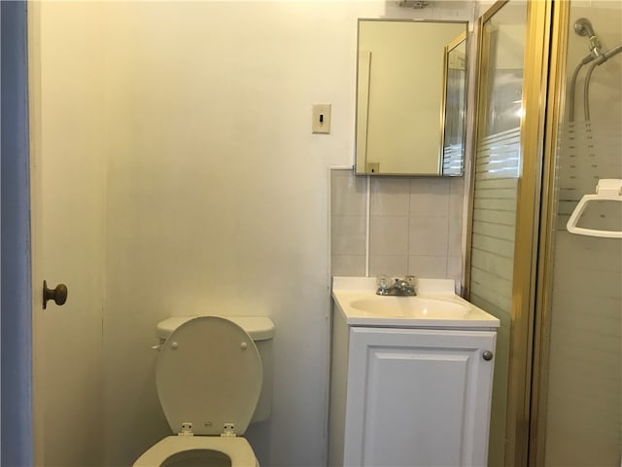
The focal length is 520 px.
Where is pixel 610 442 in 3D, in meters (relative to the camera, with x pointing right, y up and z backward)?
(0.88, -0.61, -1.51)

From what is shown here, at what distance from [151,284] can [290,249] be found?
0.56m

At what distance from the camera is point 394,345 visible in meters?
1.61

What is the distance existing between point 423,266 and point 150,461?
3.90 feet

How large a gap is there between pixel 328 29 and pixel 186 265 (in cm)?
105

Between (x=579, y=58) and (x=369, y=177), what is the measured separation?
80cm

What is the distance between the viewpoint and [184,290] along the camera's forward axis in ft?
6.60

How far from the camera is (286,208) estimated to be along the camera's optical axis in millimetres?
2002

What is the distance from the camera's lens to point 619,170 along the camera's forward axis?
145cm

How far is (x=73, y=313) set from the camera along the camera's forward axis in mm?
1736

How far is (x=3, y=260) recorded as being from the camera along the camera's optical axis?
607 millimetres

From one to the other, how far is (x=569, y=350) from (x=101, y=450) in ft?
5.73

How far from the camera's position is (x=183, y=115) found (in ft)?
6.44

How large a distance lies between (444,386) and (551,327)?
14.8 inches

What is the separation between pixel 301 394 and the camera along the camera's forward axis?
2047mm

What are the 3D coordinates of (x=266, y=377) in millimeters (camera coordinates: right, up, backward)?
(-165, -540, -1930)

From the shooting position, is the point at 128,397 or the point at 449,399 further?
the point at 128,397

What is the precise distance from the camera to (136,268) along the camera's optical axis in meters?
2.00

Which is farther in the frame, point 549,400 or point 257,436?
point 257,436

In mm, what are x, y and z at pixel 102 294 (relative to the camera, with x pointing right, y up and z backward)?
(-806, -235, -1993)

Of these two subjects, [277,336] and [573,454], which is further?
[277,336]
